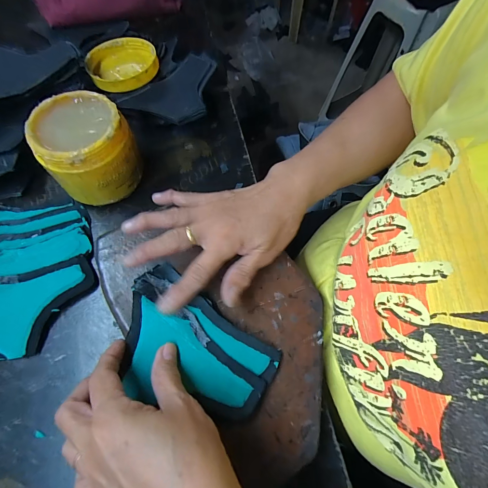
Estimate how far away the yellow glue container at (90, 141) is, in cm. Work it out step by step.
Edge pixels: (50, 97), (124, 198)
True span ~ 13.7 cm
Span in the image = sqrt((124 - 50)**2 + (198 - 97)**2) = 125 px
Focal length ~ 290 px
Distance = focal length * true span / span in the image = 290 * 13.7 / 125 = 31.8 cm
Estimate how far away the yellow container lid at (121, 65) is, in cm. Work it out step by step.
Edge pixels: (84, 65), (159, 65)
True span ~ 10.3 cm
Span in the image = 159 - 84 = 75 px
Distance = focal length * true span / span in the image = 290 * 10.3 / 75 = 39.8 cm
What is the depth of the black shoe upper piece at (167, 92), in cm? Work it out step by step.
Edge pixels: (121, 109), (209, 56)
True span ~ 13.6 cm
Span in the image = sqrt((209 - 121)**2 + (109 - 56)**2) = 103 px
Distance = focal length * true span / span in the image = 290 * 13.6 / 103 = 38.3 cm
